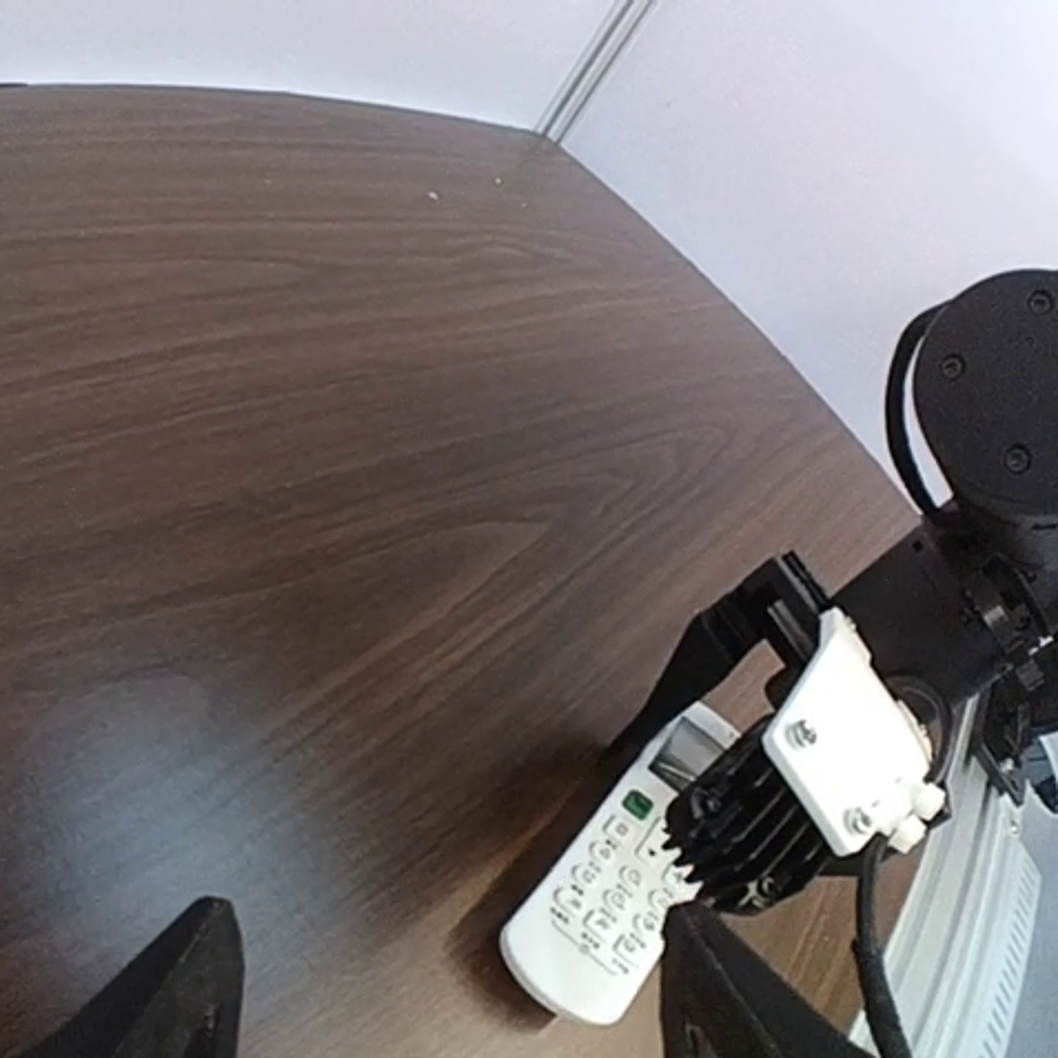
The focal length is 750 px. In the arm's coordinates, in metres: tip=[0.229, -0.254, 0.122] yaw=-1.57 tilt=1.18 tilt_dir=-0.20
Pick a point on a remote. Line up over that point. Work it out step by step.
Remote: at (584, 941)
Spot straight below the gripper: (261, 1004)
Gap right in the picture ≈ 0.091 m
Gap up in the picture ≈ 0.024 m
Picture right, in the arm's axes = (cos(yaw), sin(yaw)) = (cos(-1.57), sin(-1.57)) = (0.001, -1.000)
Picture up, in the arm's axes = (-sin(yaw), cos(yaw)) = (1.000, 0.001)
Move = gap right × picture right + gap up × picture up = 0.091 × (0.001, -1.000) + 0.024 × (1.000, 0.001) = (0.024, -0.091) m
Target = tip + move = (0.229, -0.254) + (0.024, -0.091) = (0.253, -0.345) m
Length of the move = √(0.024² + (-0.091)²) = 0.094 m
Lined up to begin with (within 0.02 m)? 0.094 ≥ 0.02, so no
